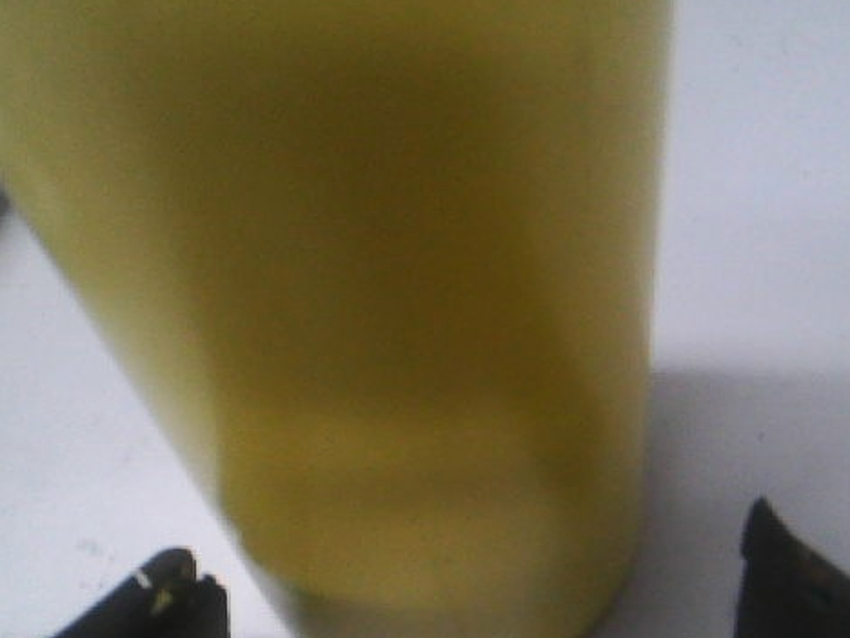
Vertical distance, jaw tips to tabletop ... 1.9 centimeters
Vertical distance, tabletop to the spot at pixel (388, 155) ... 9.1 centimeters
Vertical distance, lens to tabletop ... 12.7 centimeters
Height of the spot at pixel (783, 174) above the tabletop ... 0.0 centimeters
